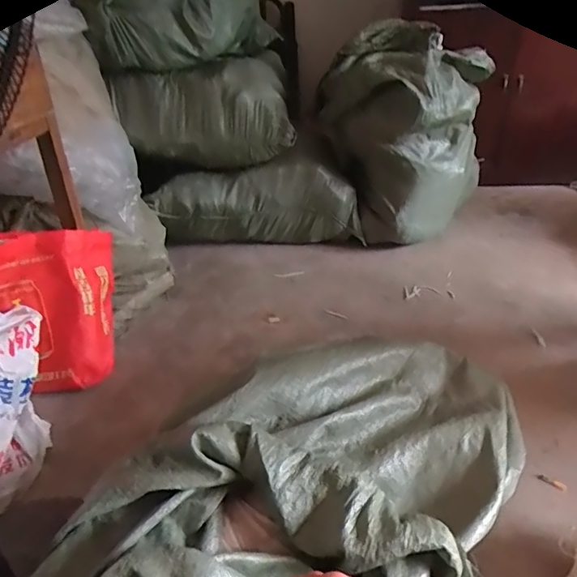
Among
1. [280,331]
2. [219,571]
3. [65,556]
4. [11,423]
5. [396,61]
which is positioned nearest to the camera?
[219,571]

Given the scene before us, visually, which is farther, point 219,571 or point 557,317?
point 557,317

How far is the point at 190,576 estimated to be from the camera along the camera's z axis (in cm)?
62.8

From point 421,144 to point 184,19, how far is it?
83.8 centimetres

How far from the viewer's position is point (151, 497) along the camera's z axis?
0.746 metres

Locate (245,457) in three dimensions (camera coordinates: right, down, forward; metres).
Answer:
(-0.067, 0.265, 0.765)

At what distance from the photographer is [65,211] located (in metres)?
1.208

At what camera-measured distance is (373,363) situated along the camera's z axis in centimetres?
99.2

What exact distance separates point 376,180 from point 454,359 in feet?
2.784

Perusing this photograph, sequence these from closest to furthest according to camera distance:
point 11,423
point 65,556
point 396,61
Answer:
point 65,556, point 11,423, point 396,61

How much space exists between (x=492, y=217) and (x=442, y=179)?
0.415 m

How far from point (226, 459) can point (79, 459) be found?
1.651ft

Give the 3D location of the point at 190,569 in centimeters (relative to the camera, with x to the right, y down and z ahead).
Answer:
(-12.7, 36.5, 63.3)

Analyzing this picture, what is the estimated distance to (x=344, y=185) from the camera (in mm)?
1747

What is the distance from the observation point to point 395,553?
25.86 inches

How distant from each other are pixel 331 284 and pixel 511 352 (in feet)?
1.928

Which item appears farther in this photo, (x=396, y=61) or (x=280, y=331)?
(x=396, y=61)

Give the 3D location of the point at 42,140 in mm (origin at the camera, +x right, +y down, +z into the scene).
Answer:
(-539, -324, 1068)

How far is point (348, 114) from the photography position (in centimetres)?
166.4

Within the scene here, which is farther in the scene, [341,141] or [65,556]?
[341,141]

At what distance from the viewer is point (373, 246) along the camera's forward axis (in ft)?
6.053

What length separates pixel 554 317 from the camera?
1433 millimetres

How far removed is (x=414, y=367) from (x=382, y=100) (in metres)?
0.929
